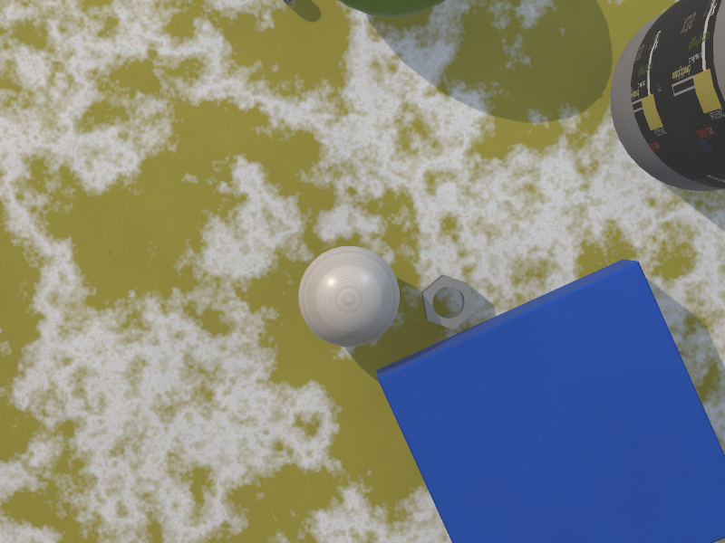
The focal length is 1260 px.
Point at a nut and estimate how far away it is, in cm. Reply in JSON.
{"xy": [459, 316], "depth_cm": 50.6}
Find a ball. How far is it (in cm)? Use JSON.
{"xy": [349, 296], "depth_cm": 47.6}
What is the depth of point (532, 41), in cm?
51.2
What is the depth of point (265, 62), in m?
0.51
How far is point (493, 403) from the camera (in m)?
0.49
